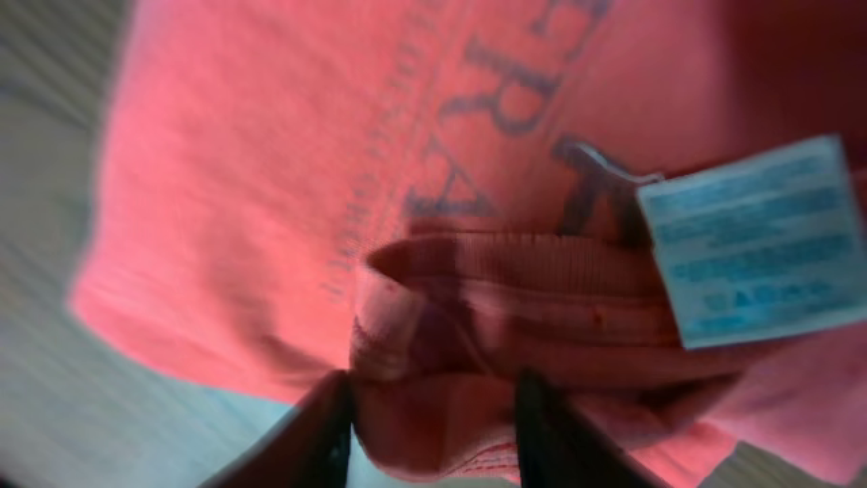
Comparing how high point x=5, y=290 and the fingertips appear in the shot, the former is higher.
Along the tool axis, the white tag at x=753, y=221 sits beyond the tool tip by 9 millimeters.
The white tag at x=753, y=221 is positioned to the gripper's right.
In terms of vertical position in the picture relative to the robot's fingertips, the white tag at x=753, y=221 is further up.
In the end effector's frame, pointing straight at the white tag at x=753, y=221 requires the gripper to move up.
